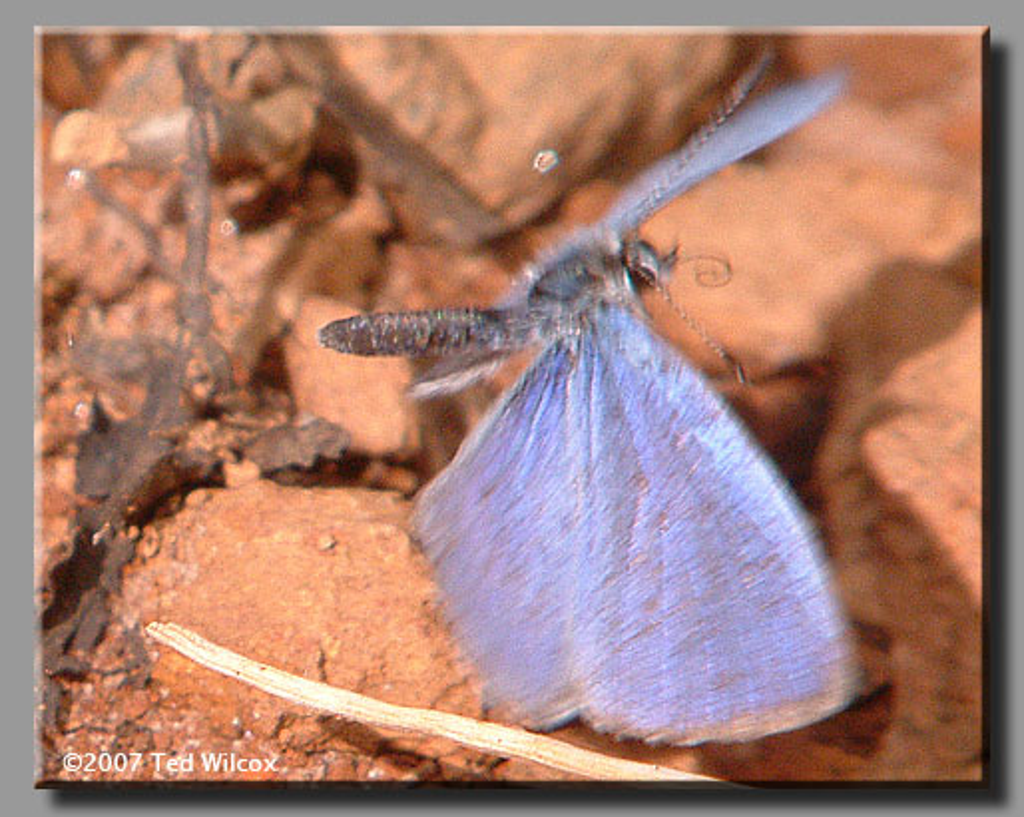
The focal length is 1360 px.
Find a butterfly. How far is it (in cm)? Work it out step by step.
Pixel: (624, 493)
Endpoints: (582, 230), (666, 738)
Size in pixels = √((666 − 582)² + (738 − 230)²) = 515 px
Real size ≈ 1.3 cm
Distance from the camera = focal length × real size / size in pixels = 1360 × 1.3 / 515 = 3.4 cm
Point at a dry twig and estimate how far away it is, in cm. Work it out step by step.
Pixel: (417, 718)
Endpoints: (146, 630), (720, 782)
Size in pixels = √((720 − 146)² + (782 − 630)²) = 594 px
Real size ≈ 1.6 cm
Distance from the camera = focal length × real size / size in pixels = 1360 × 1.6 / 594 = 3.7 cm
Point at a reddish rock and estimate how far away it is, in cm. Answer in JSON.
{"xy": [299, 614], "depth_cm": 3.7}
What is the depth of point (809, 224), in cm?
4.3
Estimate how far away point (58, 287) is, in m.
0.038
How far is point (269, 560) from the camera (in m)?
0.037
